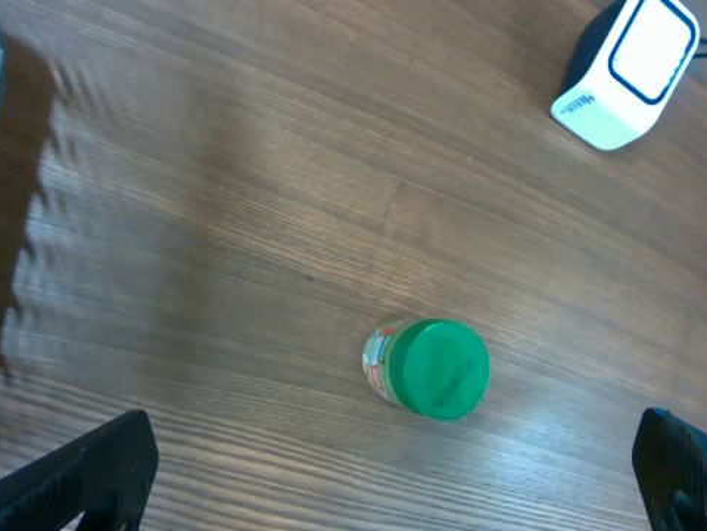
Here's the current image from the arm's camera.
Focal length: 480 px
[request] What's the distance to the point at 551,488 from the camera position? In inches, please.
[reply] 16.7in or so.
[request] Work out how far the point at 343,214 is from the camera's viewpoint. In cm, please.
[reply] 38.8cm, roughly.
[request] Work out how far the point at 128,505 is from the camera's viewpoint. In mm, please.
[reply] Looks like 90mm.
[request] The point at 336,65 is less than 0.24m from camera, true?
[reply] nope
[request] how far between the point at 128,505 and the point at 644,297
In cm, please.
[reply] They're about 52.1cm apart.
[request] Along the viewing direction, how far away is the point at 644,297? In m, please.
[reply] It's 0.478m away.
